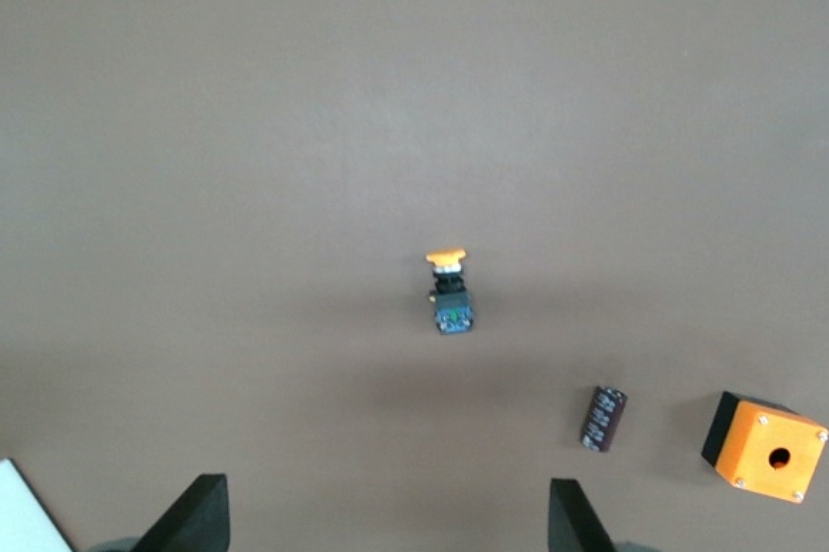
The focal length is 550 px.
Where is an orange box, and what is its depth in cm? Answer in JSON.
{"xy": [768, 447], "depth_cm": 52.2}
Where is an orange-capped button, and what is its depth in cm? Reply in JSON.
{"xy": [451, 291], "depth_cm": 53.5}
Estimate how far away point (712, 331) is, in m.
0.563
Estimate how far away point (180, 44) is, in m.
0.526
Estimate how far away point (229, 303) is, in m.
0.564
